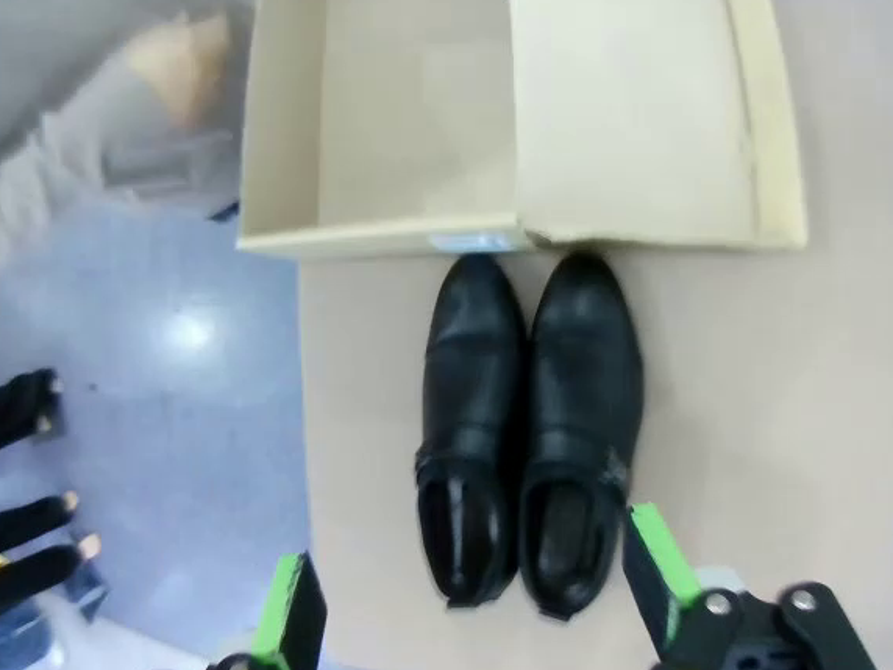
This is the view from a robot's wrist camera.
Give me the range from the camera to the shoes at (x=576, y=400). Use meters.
0.385 m
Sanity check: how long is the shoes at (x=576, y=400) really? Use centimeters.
27.3 cm
